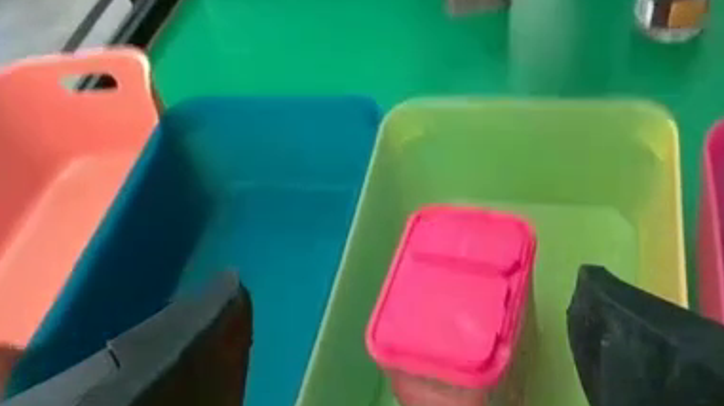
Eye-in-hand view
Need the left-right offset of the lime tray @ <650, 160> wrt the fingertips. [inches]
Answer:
right by 5 inches
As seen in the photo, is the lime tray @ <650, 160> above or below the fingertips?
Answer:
above
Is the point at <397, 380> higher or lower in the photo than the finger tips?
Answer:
lower
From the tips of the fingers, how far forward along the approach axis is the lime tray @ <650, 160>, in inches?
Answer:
7 inches
